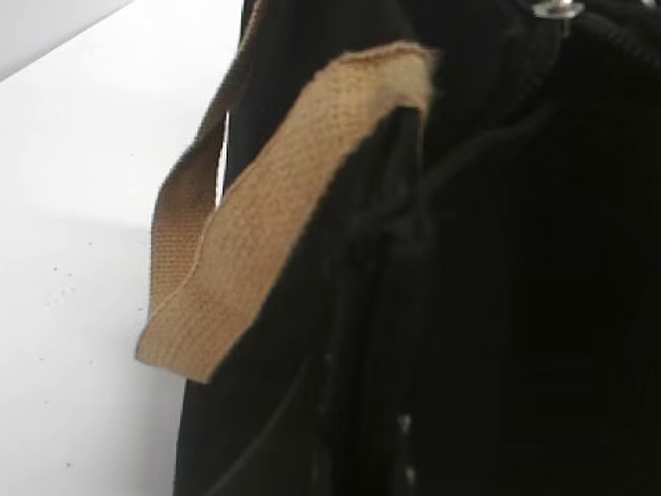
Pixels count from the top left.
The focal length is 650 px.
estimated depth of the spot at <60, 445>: 27.3 centimetres
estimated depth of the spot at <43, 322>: 33.1 centimetres
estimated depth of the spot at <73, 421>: 28.2 centimetres
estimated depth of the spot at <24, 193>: 42.6 centimetres
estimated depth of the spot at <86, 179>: 44.1 centimetres
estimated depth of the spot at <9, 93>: 54.7 centimetres
